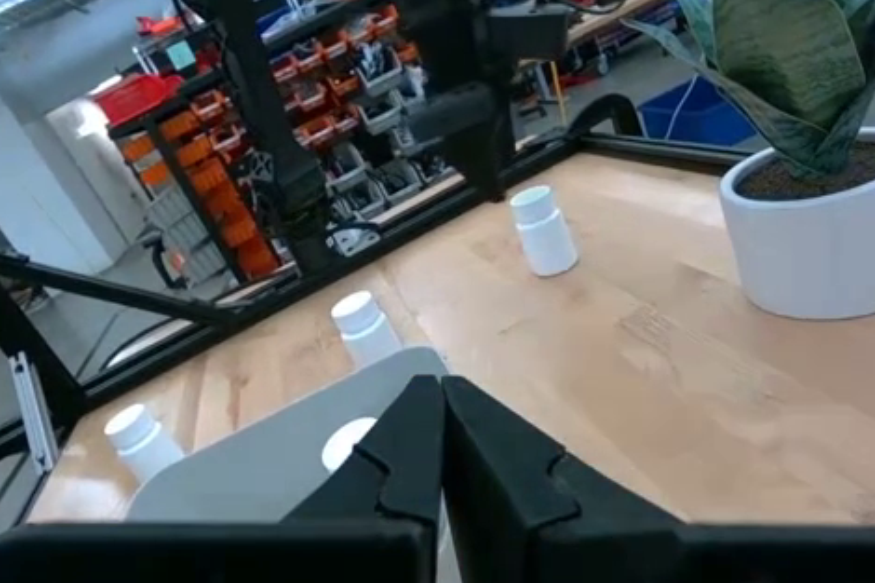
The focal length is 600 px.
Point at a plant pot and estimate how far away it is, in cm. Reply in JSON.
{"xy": [834, 252], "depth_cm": 30.9}
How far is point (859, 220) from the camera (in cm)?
29.8
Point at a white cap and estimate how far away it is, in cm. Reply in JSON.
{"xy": [533, 205], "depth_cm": 50.0}
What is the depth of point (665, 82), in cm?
333.0
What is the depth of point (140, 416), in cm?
48.4
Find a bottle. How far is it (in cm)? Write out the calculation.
Pixel: (550, 248)
Opposite edges: (529, 188), (557, 273)
Size in pixels = √((557 − 529)² + (273 − 188)²) = 89 px
Physical size ≈ 7.7 cm
Depth = focal length × physical size / size in pixels = 600 × 7.7 / 89 = 51.9 cm
